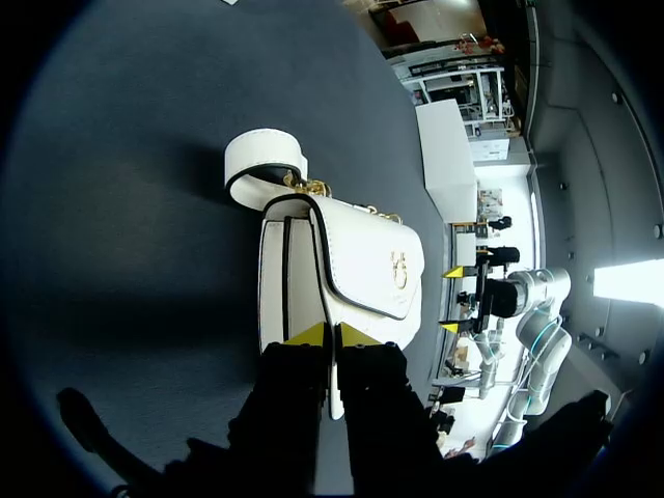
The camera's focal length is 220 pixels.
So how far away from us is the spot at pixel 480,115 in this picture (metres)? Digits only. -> 2.633
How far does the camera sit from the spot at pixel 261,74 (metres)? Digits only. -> 0.135
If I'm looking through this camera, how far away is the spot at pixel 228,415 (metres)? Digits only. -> 0.109
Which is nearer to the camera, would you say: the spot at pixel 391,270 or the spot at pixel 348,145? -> spot at pixel 391,270
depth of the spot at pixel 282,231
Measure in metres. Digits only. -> 0.135
